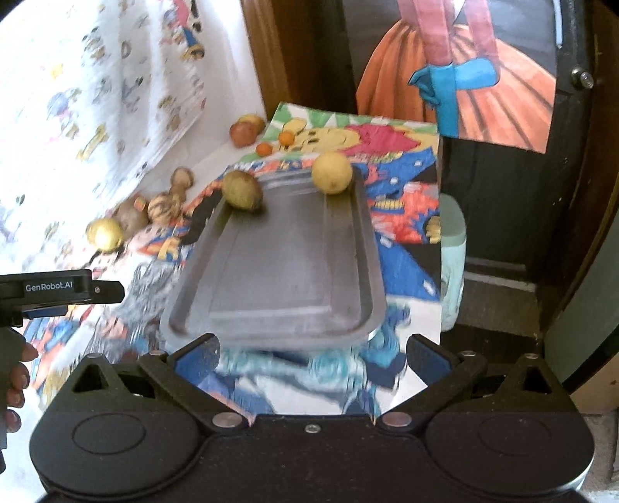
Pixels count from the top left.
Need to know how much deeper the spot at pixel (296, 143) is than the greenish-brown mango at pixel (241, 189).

Something like 0.199 meters.

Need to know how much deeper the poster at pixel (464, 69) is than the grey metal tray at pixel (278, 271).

Something like 0.267 meters.

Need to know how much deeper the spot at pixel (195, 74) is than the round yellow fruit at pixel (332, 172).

Something like 0.116 meters.

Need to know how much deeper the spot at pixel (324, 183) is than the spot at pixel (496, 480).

Something like 0.326 meters.

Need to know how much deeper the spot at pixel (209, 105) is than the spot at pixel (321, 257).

Something like 0.266 meters.

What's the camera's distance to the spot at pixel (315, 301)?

Estimated at 0.255 meters.

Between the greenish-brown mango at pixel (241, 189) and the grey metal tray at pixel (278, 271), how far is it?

About 0.141 meters.

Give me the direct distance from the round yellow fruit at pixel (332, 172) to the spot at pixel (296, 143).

About 0.262 meters.

